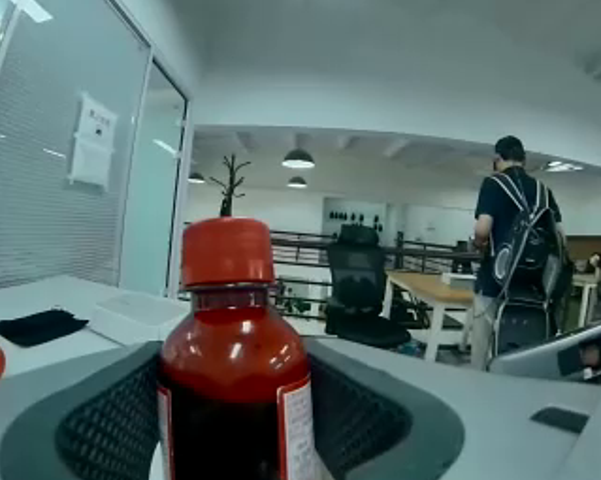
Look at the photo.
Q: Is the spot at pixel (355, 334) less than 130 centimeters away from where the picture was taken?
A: no
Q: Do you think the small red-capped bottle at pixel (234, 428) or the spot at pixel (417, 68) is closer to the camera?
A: the small red-capped bottle at pixel (234, 428)
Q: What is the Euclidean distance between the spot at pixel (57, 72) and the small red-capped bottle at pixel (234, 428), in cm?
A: 148 centimeters
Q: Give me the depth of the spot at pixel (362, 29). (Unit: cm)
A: 265 centimeters
